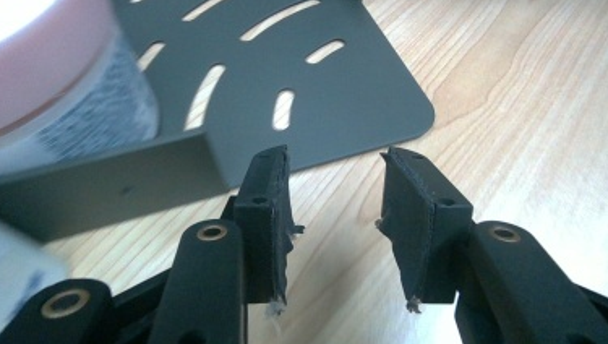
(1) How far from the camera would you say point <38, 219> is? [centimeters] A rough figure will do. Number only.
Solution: 12
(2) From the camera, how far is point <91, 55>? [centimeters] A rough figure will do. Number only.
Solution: 11
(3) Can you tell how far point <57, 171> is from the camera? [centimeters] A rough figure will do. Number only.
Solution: 10
